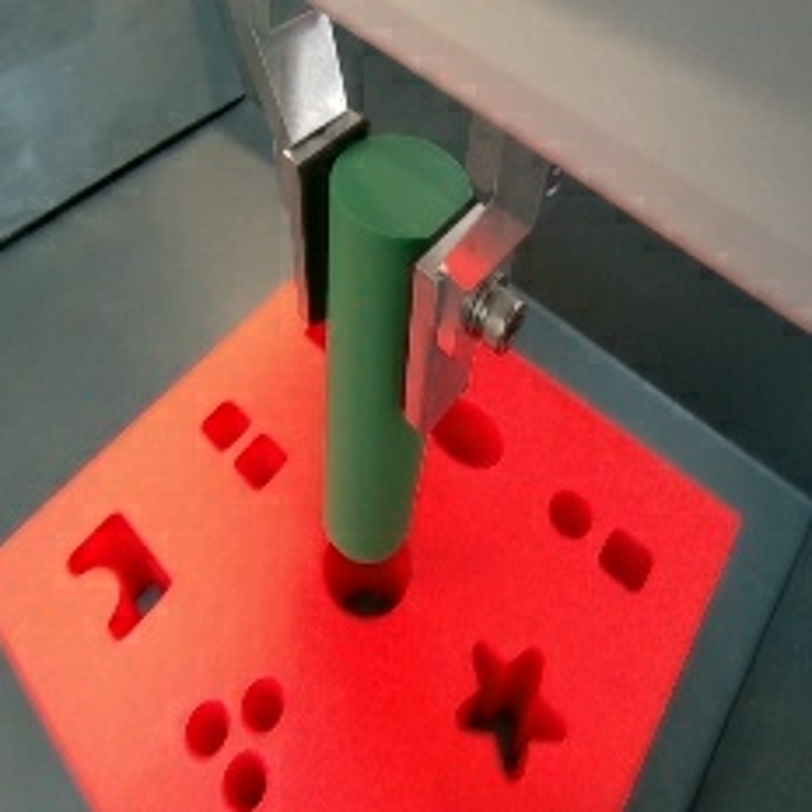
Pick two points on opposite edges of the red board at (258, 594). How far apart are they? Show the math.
True span ≈ 24.7 cm
Opposite edges: (48, 508), (647, 755)
Apparent span = √((647 − 48)² + (755 − 508)²) = 648 px
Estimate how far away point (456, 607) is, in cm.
21.2
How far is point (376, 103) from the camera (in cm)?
40.6
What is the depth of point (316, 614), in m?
0.212
